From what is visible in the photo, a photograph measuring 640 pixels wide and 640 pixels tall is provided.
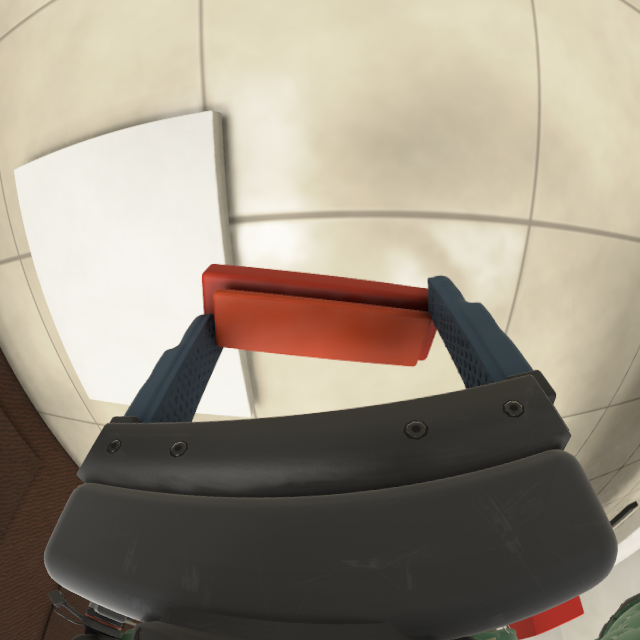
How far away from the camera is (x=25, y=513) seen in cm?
47.5

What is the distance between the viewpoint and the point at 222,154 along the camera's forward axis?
33.1cm

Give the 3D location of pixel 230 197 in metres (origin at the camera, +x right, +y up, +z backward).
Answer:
(-0.110, 0.150, -0.365)

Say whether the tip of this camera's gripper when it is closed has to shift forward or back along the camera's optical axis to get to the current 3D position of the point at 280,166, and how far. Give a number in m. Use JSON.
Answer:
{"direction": "forward", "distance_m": 0.193}

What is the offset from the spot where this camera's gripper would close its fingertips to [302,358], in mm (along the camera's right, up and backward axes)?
(-26, -62, -333)

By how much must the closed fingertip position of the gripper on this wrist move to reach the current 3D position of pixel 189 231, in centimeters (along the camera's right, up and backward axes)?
(-15.5, 10.2, -19.9)

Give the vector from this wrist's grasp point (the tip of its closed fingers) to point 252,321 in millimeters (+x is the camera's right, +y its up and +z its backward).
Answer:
(-30, -4, 10)

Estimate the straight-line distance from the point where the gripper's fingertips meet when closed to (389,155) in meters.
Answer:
0.274

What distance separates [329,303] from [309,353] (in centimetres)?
2.7

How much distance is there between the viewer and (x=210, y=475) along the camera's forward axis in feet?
0.182

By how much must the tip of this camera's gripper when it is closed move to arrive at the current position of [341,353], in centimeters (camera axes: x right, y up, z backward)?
(1.0, -1.9, 0.2)

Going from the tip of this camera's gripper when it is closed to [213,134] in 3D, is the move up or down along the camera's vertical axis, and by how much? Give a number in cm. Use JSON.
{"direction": "up", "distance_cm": 19.8}

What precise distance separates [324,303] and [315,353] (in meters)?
0.026

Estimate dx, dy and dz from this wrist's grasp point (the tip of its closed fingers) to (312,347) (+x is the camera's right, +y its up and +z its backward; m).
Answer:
(-0.003, -0.016, 0.003)

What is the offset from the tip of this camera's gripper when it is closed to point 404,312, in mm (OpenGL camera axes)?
(38, 0, 12)

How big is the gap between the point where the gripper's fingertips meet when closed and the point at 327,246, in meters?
0.259

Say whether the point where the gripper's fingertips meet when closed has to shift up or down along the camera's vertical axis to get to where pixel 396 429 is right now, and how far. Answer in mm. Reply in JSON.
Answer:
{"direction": "down", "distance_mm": 24}

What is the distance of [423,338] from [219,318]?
9.5 centimetres

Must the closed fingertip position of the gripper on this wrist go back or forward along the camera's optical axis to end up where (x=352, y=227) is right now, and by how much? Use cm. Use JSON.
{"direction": "forward", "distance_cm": 23.0}

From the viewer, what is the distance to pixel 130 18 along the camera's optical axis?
9.01 inches
